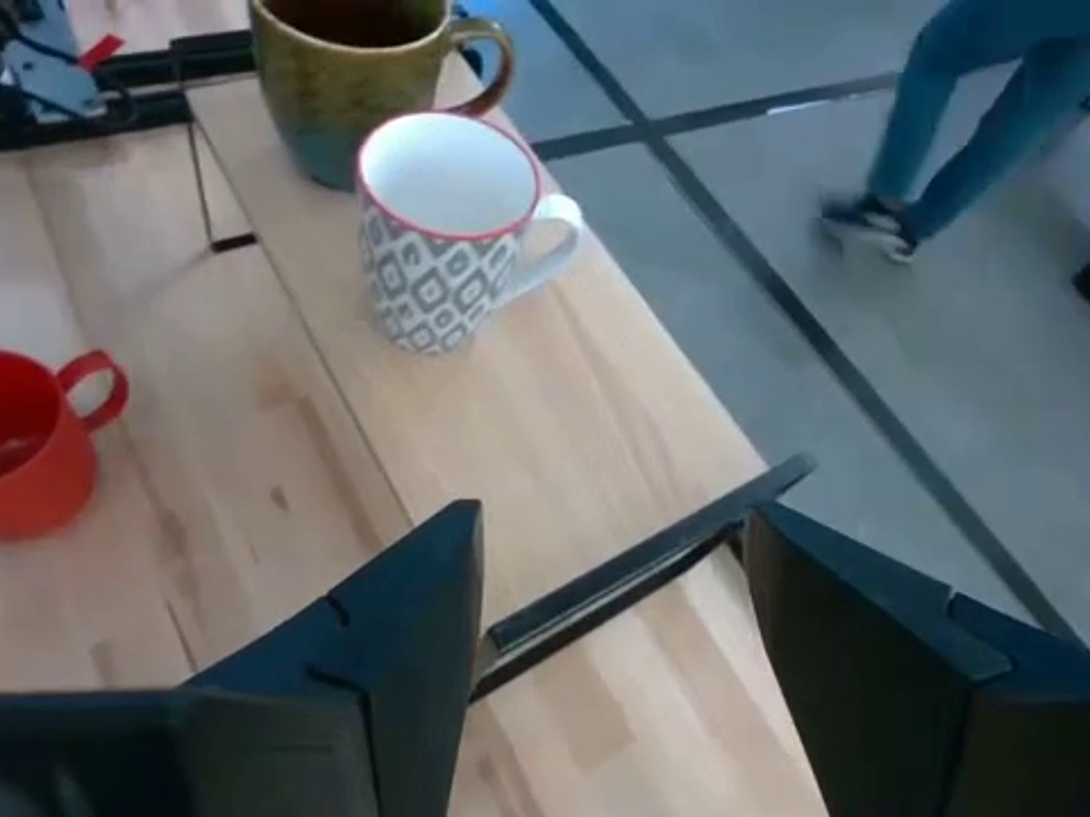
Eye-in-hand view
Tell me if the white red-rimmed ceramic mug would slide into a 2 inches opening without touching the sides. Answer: No
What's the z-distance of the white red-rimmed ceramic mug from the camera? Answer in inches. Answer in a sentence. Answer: The range from the camera to the white red-rimmed ceramic mug is 13.3 inches.
